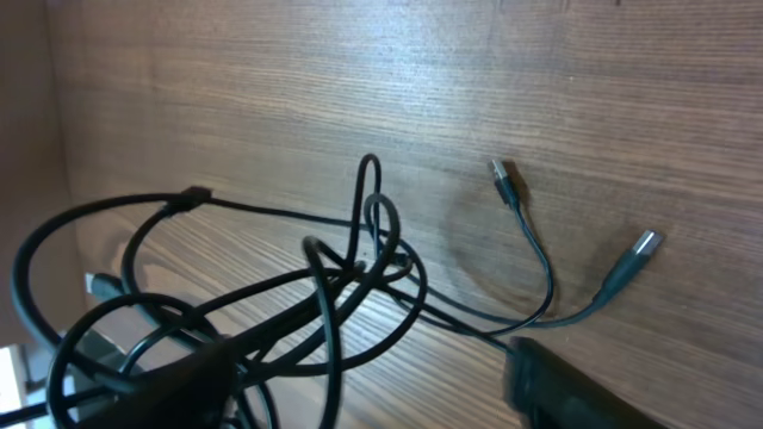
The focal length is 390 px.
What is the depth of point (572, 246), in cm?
22.7
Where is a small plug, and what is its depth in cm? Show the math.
Position in the image: (504, 185)
Edges: (491, 160), (516, 209)
Apparent span = sqrt((516 - 491)^2 + (209 - 160)^2) = 55 px
Physical span: about 3.4 cm
Depth = focal length * physical span / apparent span = 390 * 3.4 / 55 = 24.1 cm
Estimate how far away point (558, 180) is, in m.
0.224
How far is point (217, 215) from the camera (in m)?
0.405
